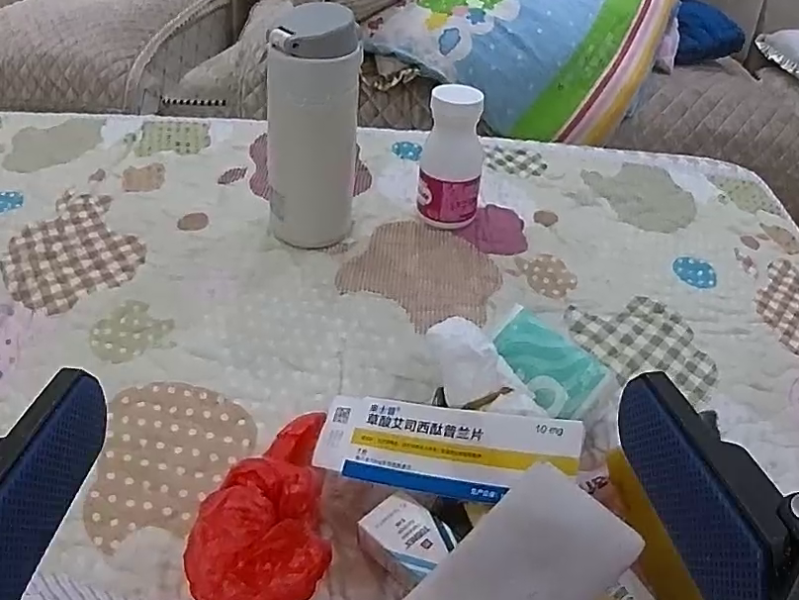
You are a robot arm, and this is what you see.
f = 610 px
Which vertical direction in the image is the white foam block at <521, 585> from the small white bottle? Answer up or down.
Down
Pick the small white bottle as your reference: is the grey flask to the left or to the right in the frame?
Left
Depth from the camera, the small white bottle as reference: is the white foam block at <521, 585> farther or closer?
Closer
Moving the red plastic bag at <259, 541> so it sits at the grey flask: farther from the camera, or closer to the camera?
Farther
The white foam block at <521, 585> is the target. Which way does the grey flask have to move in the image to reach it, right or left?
Right
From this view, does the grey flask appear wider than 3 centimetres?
Yes
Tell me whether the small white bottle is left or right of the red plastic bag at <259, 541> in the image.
Right
